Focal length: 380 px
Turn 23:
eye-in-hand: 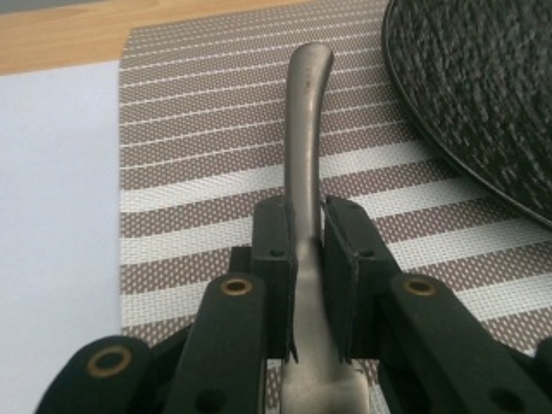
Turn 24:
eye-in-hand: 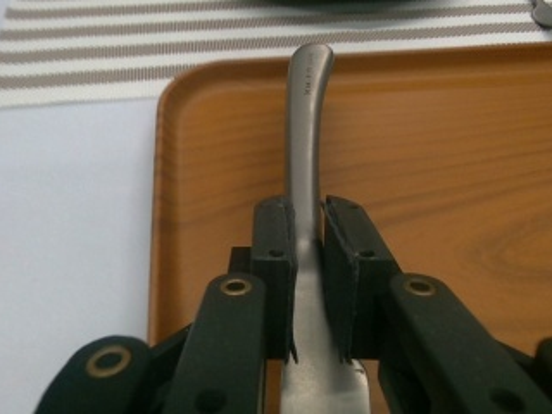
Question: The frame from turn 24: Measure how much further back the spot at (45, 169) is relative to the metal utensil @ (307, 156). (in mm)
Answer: Around 33 mm

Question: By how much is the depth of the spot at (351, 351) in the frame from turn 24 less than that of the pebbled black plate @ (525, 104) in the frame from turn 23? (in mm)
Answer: 81 mm

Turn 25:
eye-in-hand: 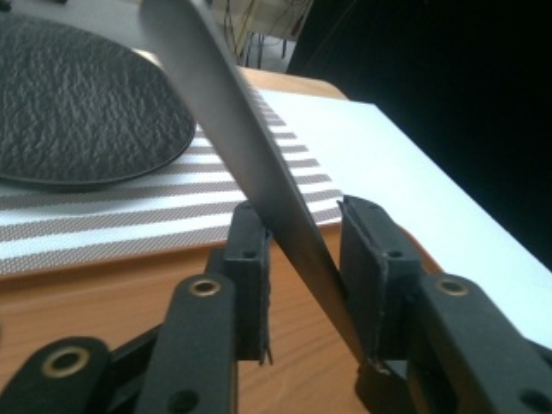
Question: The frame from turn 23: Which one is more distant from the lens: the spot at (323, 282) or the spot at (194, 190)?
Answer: The spot at (194, 190)

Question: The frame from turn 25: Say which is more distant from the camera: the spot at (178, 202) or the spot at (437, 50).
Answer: The spot at (437, 50)

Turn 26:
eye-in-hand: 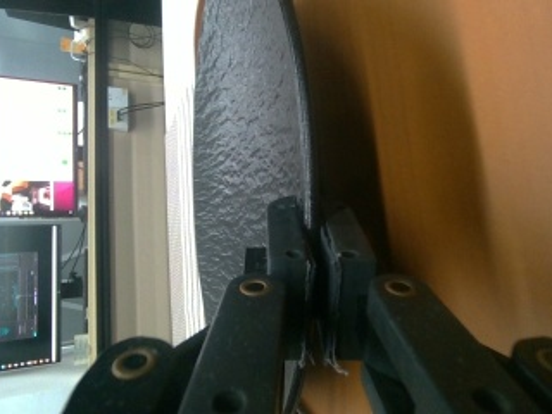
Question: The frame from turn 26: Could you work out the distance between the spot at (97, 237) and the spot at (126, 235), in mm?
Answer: Around 342 mm

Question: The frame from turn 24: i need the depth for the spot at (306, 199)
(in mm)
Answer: Around 118 mm

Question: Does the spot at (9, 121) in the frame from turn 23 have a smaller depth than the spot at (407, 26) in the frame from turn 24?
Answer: Yes

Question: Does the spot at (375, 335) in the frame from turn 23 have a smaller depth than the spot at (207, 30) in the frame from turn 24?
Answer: Yes

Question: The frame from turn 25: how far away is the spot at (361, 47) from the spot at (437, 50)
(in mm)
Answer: Around 315 mm

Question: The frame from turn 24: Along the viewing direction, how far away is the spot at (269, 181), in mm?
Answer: Around 162 mm

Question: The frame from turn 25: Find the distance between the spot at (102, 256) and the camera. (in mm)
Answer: Around 209 mm

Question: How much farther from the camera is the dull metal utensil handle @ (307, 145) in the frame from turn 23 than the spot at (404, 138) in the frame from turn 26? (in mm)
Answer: 21 mm

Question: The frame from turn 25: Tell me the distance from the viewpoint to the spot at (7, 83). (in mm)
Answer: Around 264 mm

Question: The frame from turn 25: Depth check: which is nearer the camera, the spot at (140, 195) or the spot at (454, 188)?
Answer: The spot at (140, 195)

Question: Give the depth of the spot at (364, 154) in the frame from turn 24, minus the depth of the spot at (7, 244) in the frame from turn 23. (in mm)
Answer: 32 mm

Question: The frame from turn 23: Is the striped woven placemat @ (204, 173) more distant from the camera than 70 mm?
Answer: Yes

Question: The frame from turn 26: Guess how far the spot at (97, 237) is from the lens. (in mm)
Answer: Around 1114 mm

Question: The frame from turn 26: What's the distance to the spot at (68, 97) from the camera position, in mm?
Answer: Around 1701 mm

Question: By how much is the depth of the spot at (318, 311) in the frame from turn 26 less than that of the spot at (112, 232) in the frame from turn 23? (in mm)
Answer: 59 mm

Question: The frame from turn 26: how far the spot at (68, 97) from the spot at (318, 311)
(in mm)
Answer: Around 1958 mm

